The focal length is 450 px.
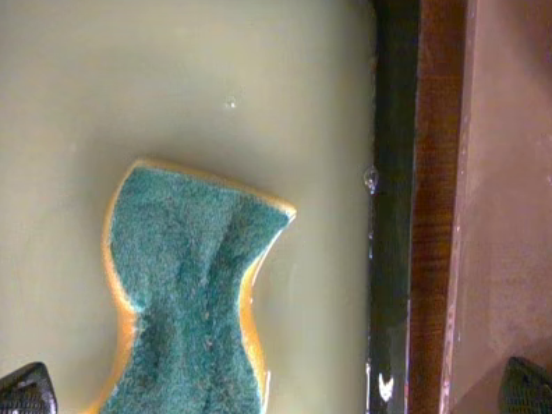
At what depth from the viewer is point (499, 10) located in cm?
22.6

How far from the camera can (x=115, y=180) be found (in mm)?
195

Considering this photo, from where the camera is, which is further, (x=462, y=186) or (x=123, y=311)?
(x=462, y=186)

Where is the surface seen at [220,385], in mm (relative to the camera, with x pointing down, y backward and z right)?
(71, -178, -22)

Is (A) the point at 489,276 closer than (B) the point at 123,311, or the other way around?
(B) the point at 123,311

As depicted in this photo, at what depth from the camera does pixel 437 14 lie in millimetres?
219

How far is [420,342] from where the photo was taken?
22.3cm

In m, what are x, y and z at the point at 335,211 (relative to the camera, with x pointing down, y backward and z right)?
(0.002, -0.210, 0.027)

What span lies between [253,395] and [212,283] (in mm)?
49

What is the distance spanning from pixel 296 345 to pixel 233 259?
59 mm

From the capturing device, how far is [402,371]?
0.200 meters

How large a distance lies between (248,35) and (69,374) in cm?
16.7

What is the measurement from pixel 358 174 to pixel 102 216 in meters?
0.116

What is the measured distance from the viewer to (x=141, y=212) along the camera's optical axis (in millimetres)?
175

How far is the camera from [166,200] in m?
0.176

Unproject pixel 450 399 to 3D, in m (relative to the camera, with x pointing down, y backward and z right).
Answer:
(0.100, -0.228, 0.091)

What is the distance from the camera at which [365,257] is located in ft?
0.697

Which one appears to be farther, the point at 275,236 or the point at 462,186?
the point at 462,186

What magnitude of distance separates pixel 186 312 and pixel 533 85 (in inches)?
8.02

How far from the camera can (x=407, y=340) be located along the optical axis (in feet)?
0.653
